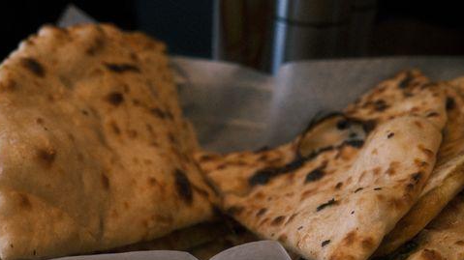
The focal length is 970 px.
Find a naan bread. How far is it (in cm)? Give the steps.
Location: (338, 176)
Endpoints: (243, 224), (445, 116)
Size in the image = √((445 - 243)² + (224 - 116)²) = 229 px
Physical size ≈ 13.7 cm
Depth = focal length × physical size / size in the image = 970 × 13.7 / 229 = 58.0 cm
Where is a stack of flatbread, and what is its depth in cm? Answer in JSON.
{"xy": [408, 213], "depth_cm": 52.0}
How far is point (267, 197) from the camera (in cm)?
61.3
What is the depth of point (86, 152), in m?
0.581
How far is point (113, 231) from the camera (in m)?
0.554
